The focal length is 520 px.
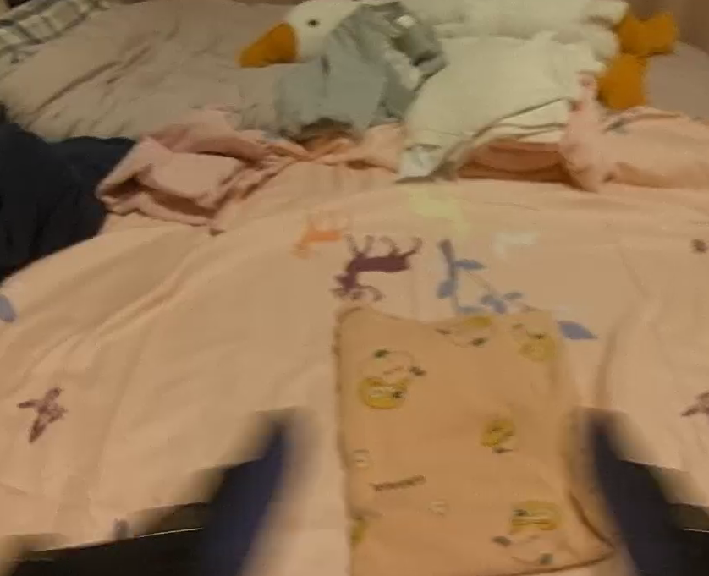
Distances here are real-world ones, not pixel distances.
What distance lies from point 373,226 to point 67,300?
0.350m

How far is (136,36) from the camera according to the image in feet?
3.059

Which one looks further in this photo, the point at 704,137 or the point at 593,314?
the point at 704,137

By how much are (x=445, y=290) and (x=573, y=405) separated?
18.9 cm

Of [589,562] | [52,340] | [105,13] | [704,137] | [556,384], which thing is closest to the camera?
[589,562]

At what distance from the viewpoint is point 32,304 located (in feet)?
1.589

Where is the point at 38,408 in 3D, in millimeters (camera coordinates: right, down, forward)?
(-278, 101, 384)

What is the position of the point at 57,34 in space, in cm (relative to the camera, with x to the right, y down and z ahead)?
(-66.3, -52.7, 89.4)

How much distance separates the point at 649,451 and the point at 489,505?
0.466ft

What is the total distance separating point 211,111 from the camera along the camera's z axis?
663 millimetres

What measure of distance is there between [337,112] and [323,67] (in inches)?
4.71

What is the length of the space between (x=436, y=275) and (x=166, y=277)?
27.6cm

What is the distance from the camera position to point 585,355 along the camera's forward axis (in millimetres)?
422

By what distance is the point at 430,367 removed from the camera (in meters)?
0.368

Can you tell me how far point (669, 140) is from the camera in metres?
0.683

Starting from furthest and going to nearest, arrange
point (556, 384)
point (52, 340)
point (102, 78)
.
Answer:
1. point (102, 78)
2. point (52, 340)
3. point (556, 384)

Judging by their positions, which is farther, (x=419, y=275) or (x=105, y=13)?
(x=105, y=13)

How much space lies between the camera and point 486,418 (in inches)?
13.38

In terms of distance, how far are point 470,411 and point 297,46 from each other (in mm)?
761

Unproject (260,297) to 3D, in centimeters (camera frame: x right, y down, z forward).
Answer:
(-9.1, 0.9, 49.8)

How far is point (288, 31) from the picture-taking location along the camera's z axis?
0.879 meters

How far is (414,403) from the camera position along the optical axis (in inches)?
13.83

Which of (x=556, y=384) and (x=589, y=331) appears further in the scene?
(x=589, y=331)
